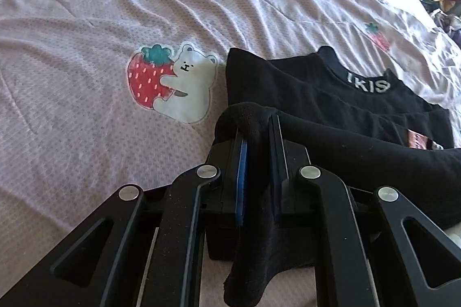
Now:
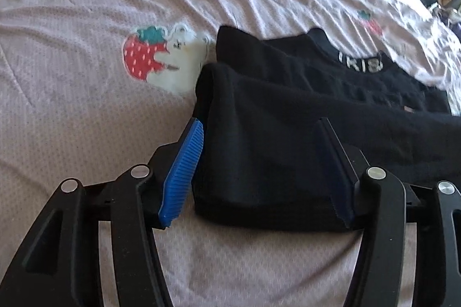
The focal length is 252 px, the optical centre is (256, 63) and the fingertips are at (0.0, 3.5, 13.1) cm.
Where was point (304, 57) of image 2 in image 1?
[314, 79]
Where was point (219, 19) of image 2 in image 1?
[227, 36]
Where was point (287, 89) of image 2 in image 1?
[302, 121]
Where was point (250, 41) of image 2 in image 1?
[261, 65]
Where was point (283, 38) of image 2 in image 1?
[293, 58]
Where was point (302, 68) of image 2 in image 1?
[312, 93]
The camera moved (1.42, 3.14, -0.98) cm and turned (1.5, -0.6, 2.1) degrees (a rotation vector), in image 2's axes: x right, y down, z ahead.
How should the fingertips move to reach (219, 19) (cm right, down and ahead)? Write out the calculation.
In image 1: (227, 36)
Lens distortion: small
Without the rotation = (227, 36) rotated by (-1.5, 0.6, -2.1) degrees = (229, 44)
Parallax in y = 44 - 19 = 25 px
Pixels from centre = 44 - 63 = -19 px
Depth = (focal length · move down - pixels from centre · move ahead) / parallax = (252 · 3.14 - (-19) · (-0.98)) / 25 = (791.28 - 18.62) / 25 = 772.66 / 25 = 30.9 cm
Right of the camera ≈ -4.7 cm
Down from the camera ≈ -5.6 cm
From the fingertips = (right, down, depth) - fingertips = (-4.7, -5.6, 30.9) - (0.0, 3.5, 13.1) = (-4.7, -9.1, 17.8) cm
Is that point where the fingertips would close? no
